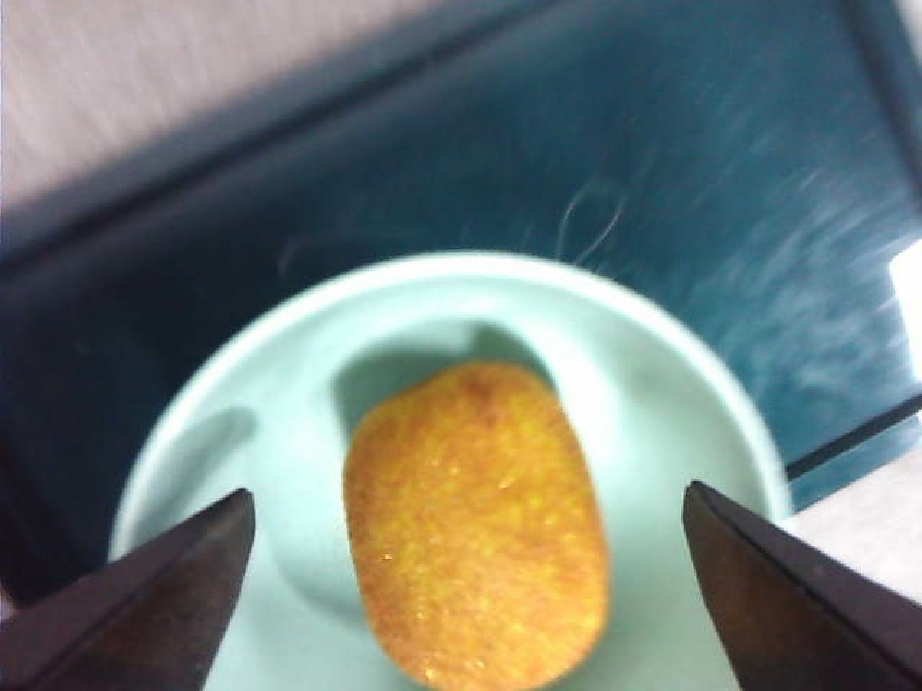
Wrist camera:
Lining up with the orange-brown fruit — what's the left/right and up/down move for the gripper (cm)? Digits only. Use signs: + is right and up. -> [0.0, -1.1]
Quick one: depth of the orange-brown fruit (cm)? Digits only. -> 13.0
